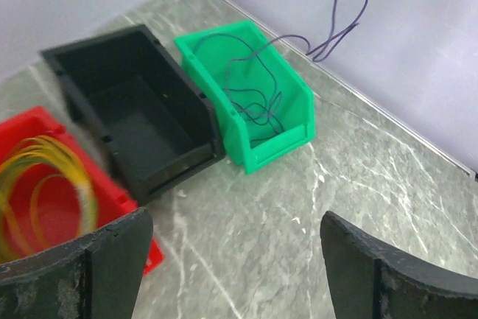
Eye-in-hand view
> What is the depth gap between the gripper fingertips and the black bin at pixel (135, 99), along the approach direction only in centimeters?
25.9 centimeters
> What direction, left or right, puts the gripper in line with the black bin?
left
